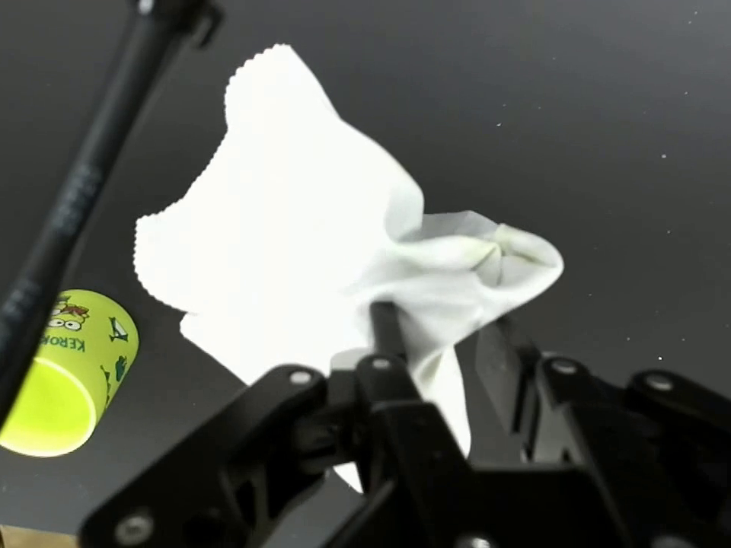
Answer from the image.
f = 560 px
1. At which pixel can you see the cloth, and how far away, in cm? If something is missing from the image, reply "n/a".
column 292, row 206, 18.0 cm
